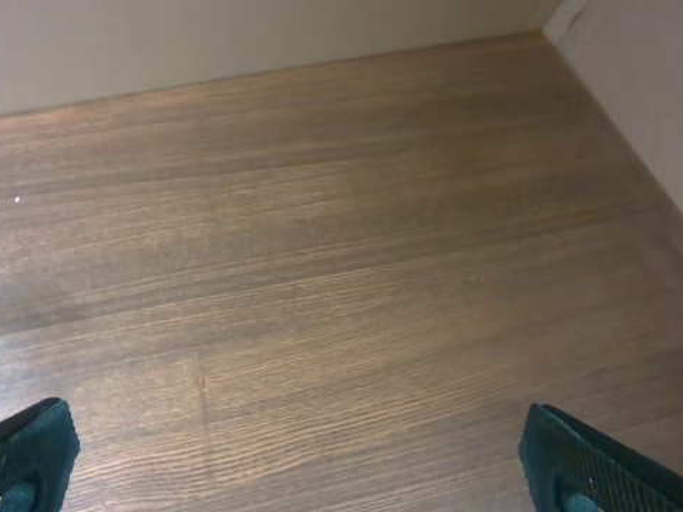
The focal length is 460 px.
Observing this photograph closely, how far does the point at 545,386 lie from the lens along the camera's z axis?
0.383 meters

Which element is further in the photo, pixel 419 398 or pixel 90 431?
pixel 419 398

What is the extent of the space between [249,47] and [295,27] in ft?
0.163

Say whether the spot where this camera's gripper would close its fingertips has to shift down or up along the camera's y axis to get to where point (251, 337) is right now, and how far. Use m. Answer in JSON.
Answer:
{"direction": "down", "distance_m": 0.031}

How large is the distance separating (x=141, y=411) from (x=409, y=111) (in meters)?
0.385

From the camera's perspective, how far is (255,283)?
0.384m

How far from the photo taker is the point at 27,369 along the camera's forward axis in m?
0.325

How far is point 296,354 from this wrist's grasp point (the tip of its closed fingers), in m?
0.273

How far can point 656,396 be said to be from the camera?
394 mm

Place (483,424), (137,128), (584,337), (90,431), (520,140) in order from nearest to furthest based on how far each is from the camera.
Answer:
1. (90,431)
2. (483,424)
3. (584,337)
4. (137,128)
5. (520,140)

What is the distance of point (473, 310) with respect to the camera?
15.87 inches

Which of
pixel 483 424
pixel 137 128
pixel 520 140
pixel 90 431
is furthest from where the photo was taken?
pixel 520 140

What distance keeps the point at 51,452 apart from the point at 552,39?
2.166 ft

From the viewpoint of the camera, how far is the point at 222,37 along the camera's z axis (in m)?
0.436

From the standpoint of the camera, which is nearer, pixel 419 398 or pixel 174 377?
pixel 174 377

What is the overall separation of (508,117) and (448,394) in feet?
1.022

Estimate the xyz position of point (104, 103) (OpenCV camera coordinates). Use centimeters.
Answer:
(-24.1, -15.6, 44.6)

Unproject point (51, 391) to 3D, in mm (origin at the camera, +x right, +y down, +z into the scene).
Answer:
(-214, 101, 321)

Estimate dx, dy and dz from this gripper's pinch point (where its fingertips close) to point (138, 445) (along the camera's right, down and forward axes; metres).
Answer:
(-0.135, 0.101, 0.221)

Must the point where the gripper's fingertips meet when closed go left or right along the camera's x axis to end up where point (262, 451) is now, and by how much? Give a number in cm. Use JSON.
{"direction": "left", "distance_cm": 4.8}

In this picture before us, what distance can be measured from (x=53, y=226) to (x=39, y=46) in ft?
0.522

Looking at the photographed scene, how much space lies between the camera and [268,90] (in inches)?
19.02

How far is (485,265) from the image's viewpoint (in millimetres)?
426

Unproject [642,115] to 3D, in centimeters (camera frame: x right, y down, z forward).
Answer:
(31.0, -14.5, 50.6)

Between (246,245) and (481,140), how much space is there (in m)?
0.270

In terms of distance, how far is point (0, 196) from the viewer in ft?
1.257

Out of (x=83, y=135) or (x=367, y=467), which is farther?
(x=83, y=135)
